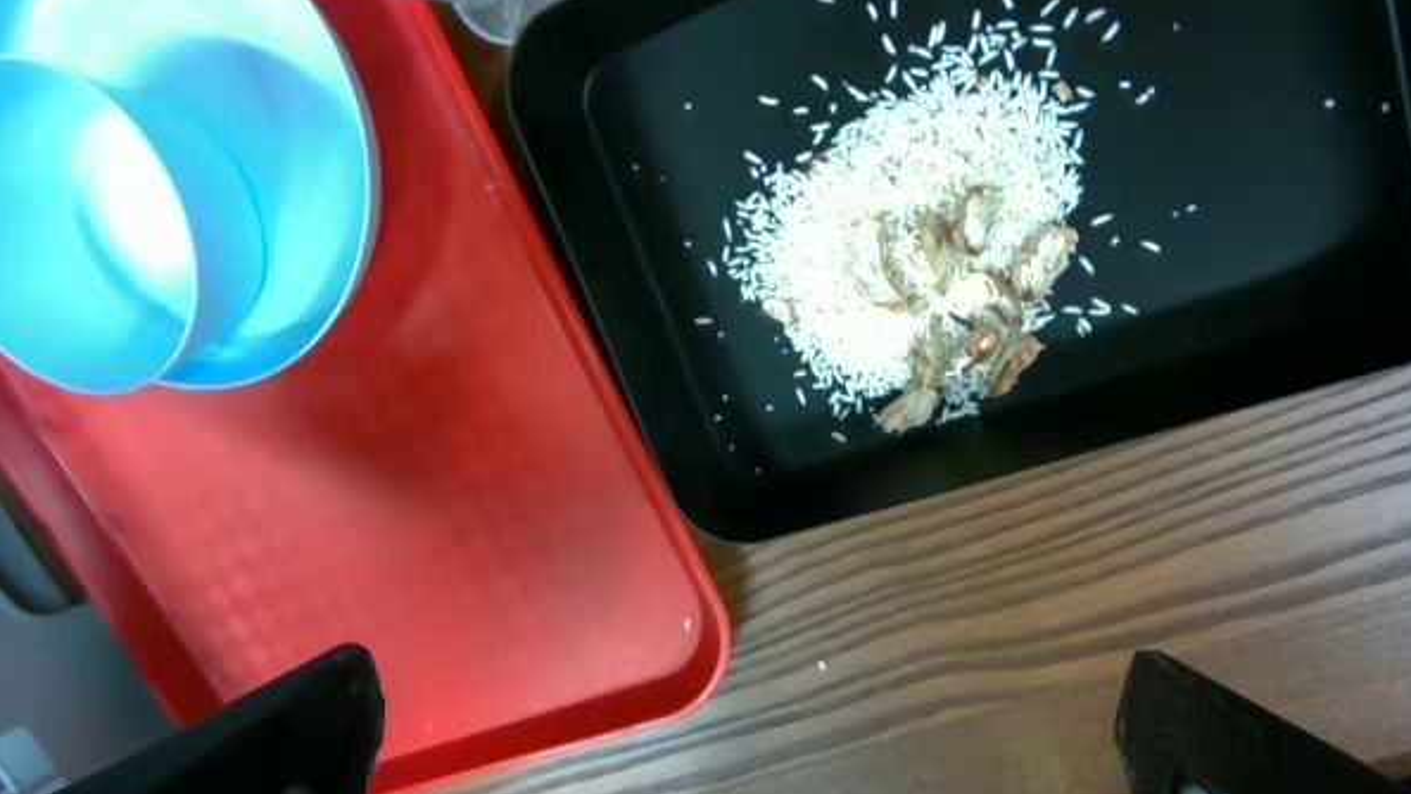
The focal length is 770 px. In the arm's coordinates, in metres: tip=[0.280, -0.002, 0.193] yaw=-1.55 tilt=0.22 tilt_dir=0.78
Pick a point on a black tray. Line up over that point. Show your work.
Black tray: at (1302, 288)
Going straight down, the gripper lands at: (832, 352)
Offset right in the picture ≈ 0.156 m
Offset up in the picture ≈ 0.028 m
Picture right, in the arm's axes = (cos(yaw), sin(yaw)) = (cos(-1.55), sin(-1.55)) = (0.021, -1.000)
Picture up, in the arm's axes = (-sin(yaw), cos(yaw)) = (1.000, 0.021)
Move = offset right * picture right + offset up * picture up = 0.156 * (0.021, -1.000) + 0.028 * (1.000, 0.021) = (0.031, -0.155) m
Target = tip + move = (0.280, -0.002) + (0.031, -0.155) = (0.311, -0.157) m
Length of the move = sqrt(0.031^2 + (-0.155)^2) = 0.158 m
Lined up before moving (within 0.02 m)? 0.158 >= 0.02, so no
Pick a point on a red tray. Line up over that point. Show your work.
Red tray: at (405, 500)
Going straight down, the gripper lands at: (832, 352)
Offset right in the picture ≈ -0.186 m
Offset up in the picture ≈ -0.074 m
Picture right, in the arm's axes = (cos(yaw), sin(yaw)) = (cos(-1.55), sin(-1.55)) = (0.021, -1.000)
Picture up, in the arm's axes = (-sin(yaw), cos(yaw)) = (1.000, 0.021)
Move = offset right * picture right + offset up * picture up = -0.186 * (0.021, -1.000) + (-0.074) * (1.000, 0.021) = (-0.078, 0.184) m
Target = tip + move = (0.280, -0.002) + (-0.078, 0.184) = (0.202, 0.182) m
Length of the move = sqrt((-0.078)^2 + 0.184^2) = 0.200 m
Lined up before moving (within 0.02 m)? 0.200 >= 0.02, so no
